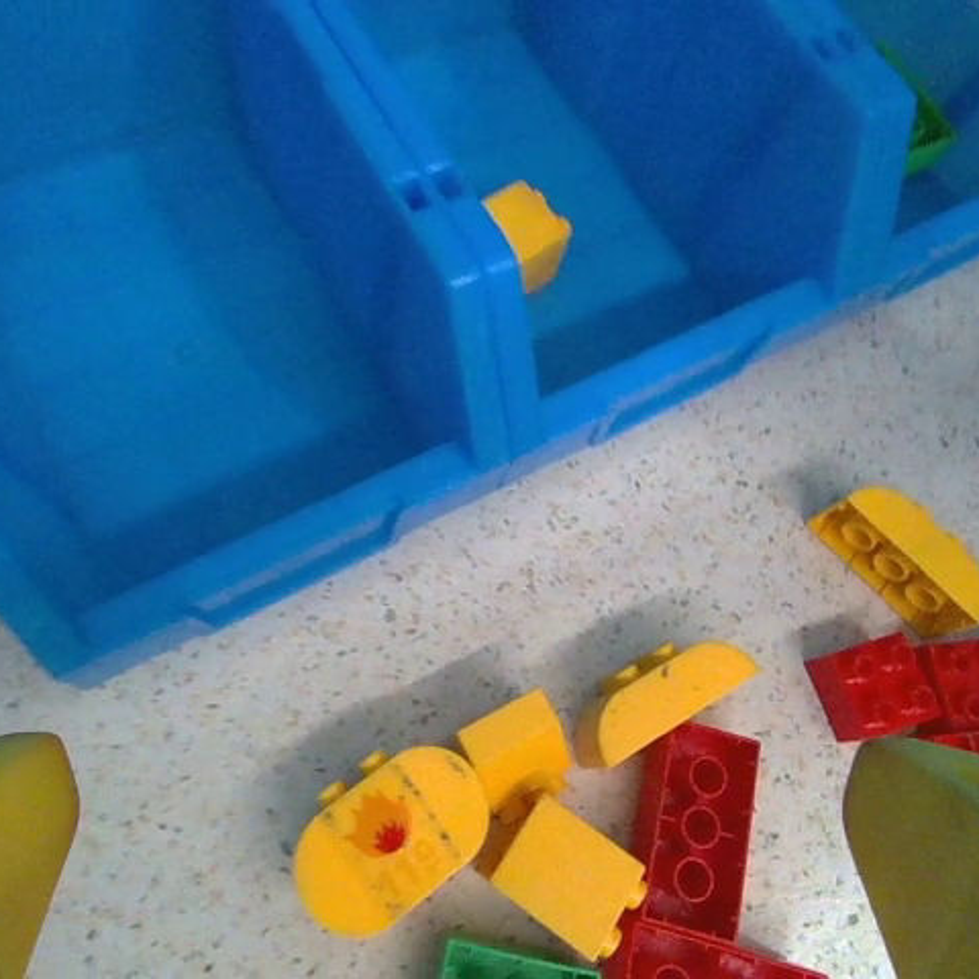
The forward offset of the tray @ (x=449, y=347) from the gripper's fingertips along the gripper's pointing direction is 6.2 inches.
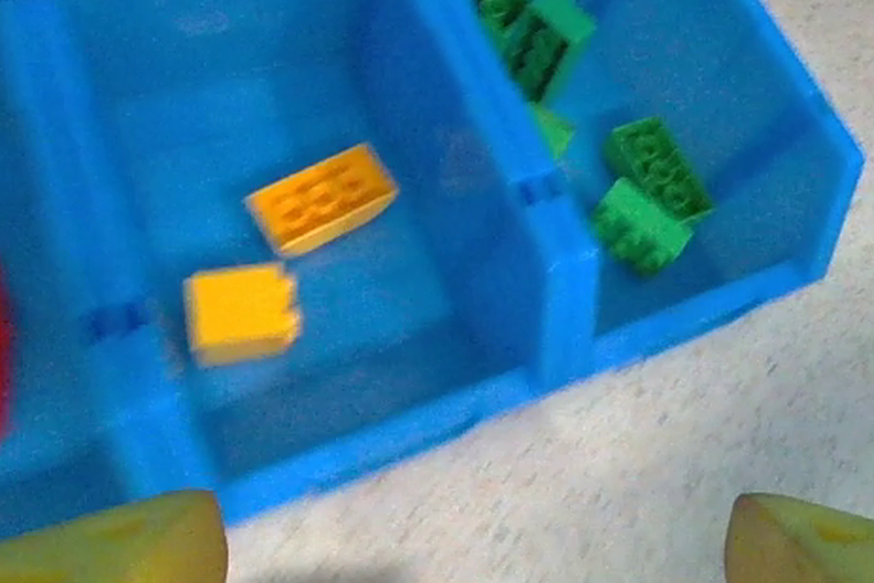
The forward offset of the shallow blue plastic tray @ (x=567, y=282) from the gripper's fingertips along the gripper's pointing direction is 6.7 inches.
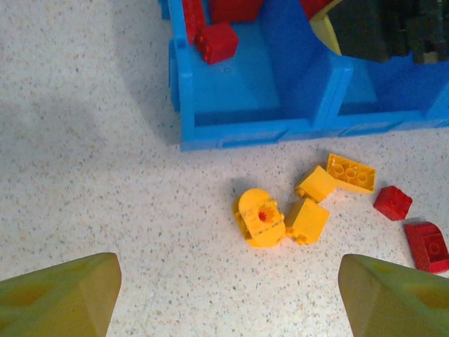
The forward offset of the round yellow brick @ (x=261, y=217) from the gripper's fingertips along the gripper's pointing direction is 6.3 inches.
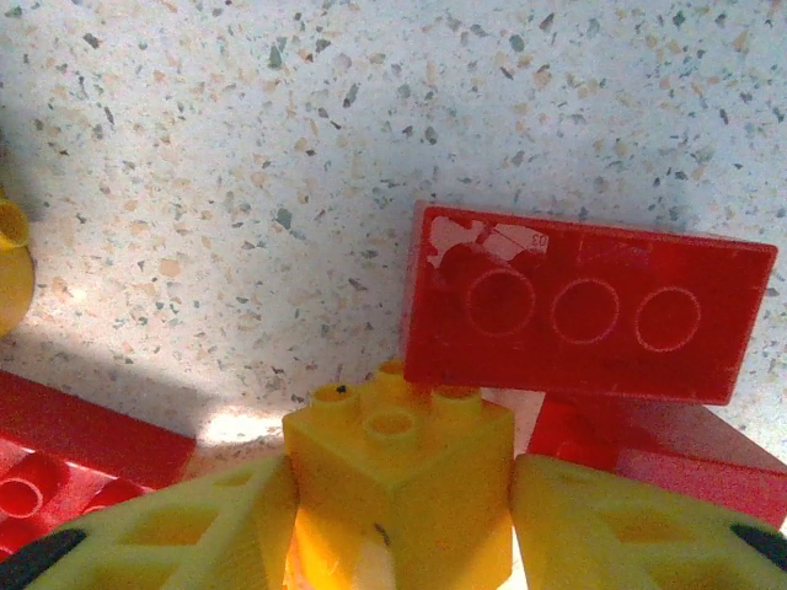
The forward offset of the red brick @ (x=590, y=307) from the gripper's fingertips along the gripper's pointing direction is 0.4 inches.
